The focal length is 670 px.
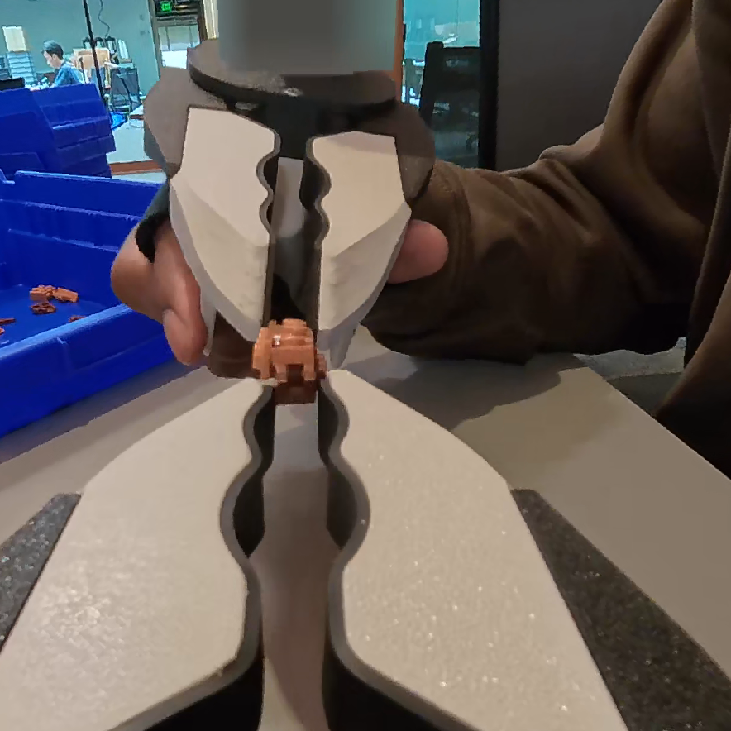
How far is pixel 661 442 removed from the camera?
0.342m

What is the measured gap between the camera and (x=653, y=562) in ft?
0.853

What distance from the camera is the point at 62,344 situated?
1.149 ft

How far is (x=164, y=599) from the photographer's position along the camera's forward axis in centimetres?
7.4

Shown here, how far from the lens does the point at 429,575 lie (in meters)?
0.081

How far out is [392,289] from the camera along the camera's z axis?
358mm

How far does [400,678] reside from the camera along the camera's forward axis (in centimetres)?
6.7
